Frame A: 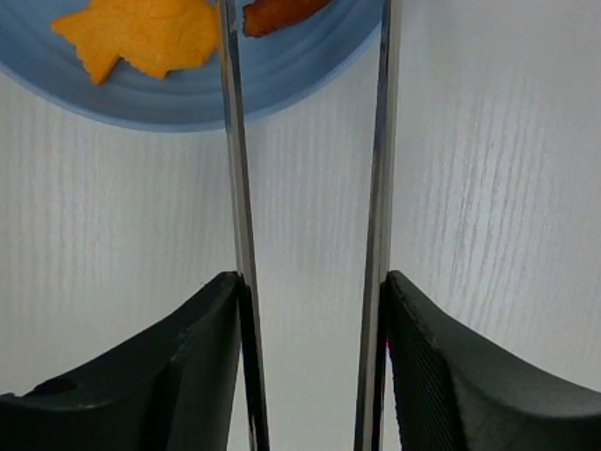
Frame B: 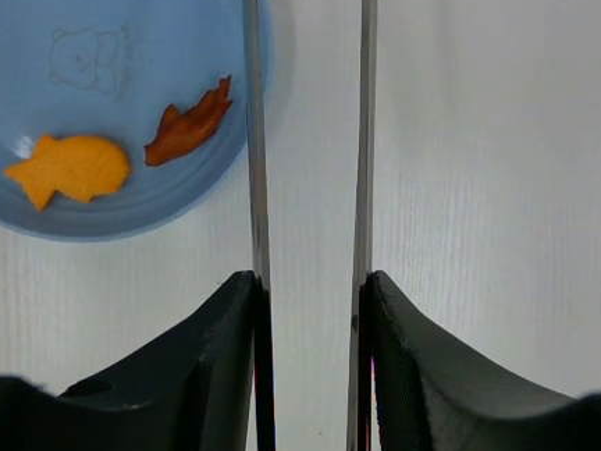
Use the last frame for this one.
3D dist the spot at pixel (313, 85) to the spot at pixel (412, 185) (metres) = 0.08
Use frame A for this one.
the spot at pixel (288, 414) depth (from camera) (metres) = 0.27
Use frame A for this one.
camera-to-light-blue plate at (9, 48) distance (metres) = 0.21
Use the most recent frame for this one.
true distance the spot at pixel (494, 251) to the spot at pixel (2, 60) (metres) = 0.30
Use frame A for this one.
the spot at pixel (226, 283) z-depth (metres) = 0.14
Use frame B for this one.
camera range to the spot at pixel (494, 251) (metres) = 0.34
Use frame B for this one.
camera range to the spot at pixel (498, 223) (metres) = 0.33
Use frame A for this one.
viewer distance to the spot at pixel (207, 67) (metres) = 0.22
